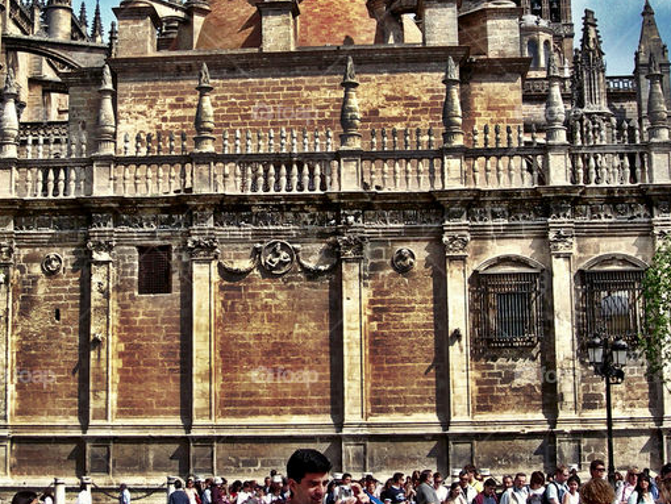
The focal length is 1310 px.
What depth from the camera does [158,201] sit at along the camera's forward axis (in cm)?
2979

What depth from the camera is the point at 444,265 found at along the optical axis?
2947 cm

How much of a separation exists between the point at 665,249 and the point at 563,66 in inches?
1419

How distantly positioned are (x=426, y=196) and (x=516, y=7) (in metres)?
8.74

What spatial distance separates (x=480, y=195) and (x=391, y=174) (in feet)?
6.83

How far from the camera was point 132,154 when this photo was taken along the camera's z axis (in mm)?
31569

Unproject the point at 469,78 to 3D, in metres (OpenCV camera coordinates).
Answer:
(3.49, -4.55, 34.50)

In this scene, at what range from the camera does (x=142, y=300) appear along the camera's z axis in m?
29.8

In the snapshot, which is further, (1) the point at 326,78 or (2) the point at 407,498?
(1) the point at 326,78

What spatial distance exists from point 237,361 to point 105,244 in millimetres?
4039

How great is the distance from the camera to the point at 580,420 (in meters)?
28.9

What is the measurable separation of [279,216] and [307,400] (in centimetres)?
418

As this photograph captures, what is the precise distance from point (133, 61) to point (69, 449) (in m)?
10.4

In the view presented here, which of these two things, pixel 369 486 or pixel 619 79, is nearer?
pixel 369 486

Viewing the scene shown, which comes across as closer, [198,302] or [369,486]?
[369,486]

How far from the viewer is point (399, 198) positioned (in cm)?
2956

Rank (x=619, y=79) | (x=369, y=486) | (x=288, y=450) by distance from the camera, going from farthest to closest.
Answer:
(x=619, y=79) → (x=288, y=450) → (x=369, y=486)

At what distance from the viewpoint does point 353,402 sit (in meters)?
29.1

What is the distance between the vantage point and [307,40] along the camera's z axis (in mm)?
35824

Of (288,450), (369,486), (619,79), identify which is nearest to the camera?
(369,486)

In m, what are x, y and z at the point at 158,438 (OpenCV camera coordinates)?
(-3.93, 4.14, 29.16)

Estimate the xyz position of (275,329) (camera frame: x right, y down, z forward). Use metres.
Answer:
(-1.35, 1.74, 29.55)

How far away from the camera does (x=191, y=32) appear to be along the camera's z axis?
3600 cm
